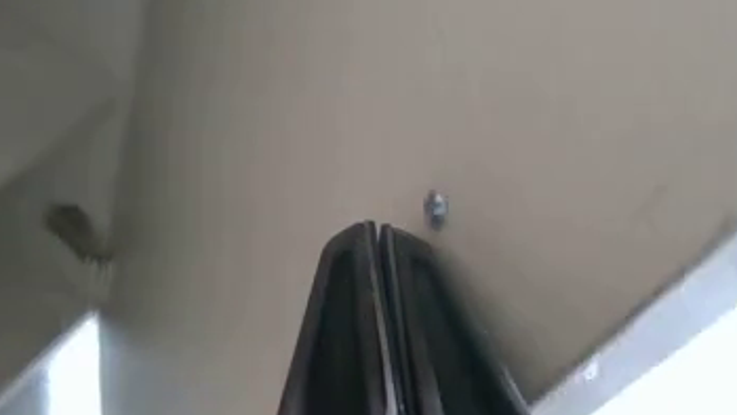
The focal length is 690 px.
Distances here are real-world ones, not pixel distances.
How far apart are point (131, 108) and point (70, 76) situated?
4.5 centimetres

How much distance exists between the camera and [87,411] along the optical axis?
2.286 ft

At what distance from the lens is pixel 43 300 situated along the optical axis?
0.62m

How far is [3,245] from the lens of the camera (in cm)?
62.4

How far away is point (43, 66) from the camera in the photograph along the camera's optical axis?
0.46 m

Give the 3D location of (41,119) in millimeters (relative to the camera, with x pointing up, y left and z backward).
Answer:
(57, 211, -436)

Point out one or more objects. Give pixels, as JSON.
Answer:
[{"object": "pale panel", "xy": [607, 85]}]

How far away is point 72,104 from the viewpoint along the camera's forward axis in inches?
18.02

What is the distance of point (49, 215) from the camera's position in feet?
1.90

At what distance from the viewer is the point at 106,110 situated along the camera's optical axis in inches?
18.98

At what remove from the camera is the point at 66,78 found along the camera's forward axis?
1.523ft

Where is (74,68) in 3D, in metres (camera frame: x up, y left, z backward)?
(0.095, 0.203, -0.472)
